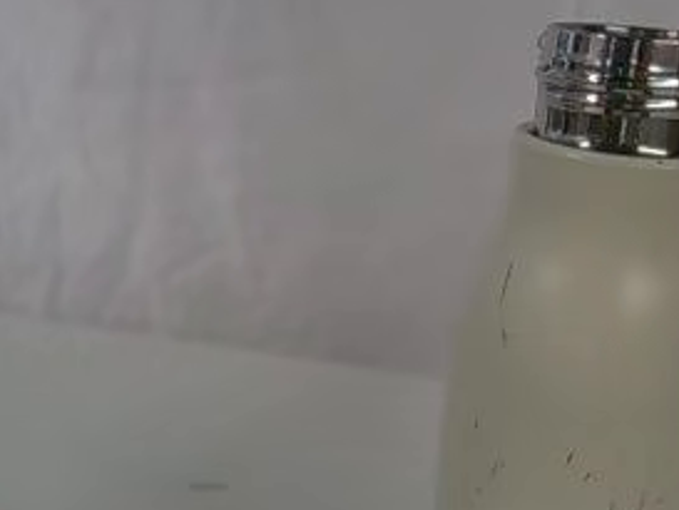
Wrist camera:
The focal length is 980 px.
Of pixel x=225, y=324 and pixel x=364, y=384, the one sitting further away is pixel x=225, y=324.
Measured in 3D, the distance from pixel x=93, y=207 to pixel x=531, y=506 is 541 mm.
The distance from the camera to pixel x=665, y=384 is 186 mm.
The estimated depth of pixel x=531, y=506 from the camera is 198 mm.
Of pixel x=202, y=406 and pixel x=93, y=207, the camera is closer to pixel x=202, y=406.
From where the picture was taken, pixel x=453, y=140 is about 601 mm away.
